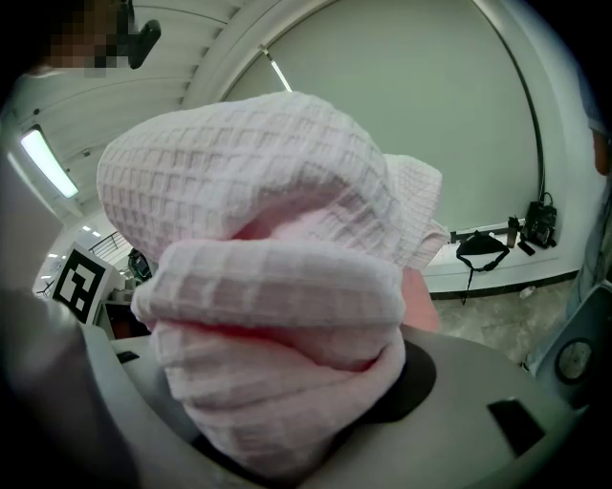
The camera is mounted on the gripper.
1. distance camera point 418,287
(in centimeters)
52.5 cm
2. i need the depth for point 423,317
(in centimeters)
42.8 cm
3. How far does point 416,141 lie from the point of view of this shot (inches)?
26.8 in
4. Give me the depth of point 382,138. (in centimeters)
77.1 cm
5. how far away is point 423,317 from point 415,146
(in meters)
0.995 m
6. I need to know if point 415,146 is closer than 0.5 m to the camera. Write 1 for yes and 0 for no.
0
